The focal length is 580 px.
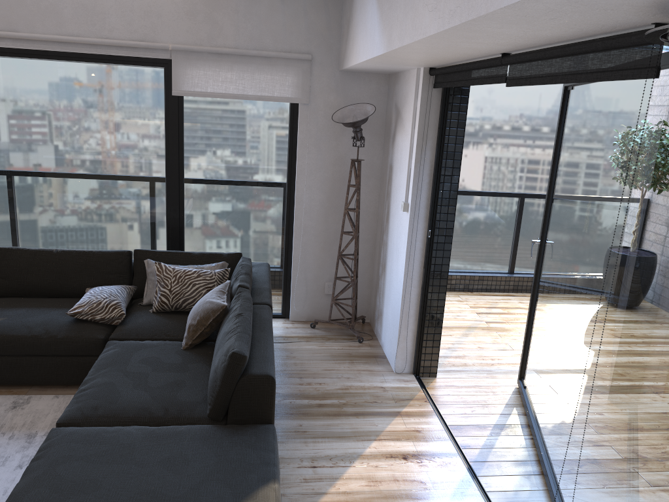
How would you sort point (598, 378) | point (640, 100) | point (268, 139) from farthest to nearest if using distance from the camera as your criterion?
point (268, 139)
point (598, 378)
point (640, 100)

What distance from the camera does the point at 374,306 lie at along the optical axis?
15.9ft

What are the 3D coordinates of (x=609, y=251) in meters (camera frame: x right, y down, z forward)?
(1.14, -0.03, 2.41)

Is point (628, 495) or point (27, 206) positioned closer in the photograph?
point (628, 495)

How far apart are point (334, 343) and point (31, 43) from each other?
3110 millimetres

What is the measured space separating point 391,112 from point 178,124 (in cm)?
164

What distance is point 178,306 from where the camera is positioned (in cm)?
385

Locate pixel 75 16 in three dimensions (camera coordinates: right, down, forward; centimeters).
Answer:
(-185, -173, 413)

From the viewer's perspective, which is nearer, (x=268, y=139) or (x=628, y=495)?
(x=628, y=495)

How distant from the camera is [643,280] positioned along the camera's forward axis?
201 cm

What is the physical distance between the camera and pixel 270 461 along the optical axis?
7.90ft

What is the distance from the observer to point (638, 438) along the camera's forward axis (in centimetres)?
191

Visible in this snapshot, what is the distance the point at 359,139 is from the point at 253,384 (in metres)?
2.31

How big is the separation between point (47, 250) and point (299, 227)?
73.6 inches

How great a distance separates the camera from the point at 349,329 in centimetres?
463

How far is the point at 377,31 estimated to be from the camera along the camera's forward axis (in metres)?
3.00

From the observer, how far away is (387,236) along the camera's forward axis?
441 cm

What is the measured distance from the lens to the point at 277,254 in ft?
15.9

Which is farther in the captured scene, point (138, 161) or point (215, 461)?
point (138, 161)

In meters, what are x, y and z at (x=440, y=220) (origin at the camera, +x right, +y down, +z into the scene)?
(0.70, -0.26, 3.83)

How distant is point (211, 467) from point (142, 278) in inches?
85.7

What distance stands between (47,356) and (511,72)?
3.04 m

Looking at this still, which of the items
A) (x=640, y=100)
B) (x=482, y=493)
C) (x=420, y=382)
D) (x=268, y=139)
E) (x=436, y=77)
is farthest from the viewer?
(x=268, y=139)
